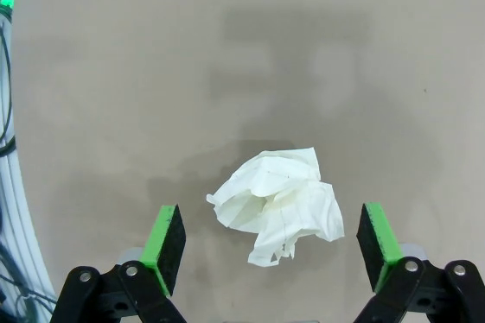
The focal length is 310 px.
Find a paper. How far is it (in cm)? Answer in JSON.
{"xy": [275, 198], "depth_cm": 14.6}
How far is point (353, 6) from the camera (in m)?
0.159
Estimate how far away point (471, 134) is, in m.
0.166
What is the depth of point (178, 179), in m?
0.172
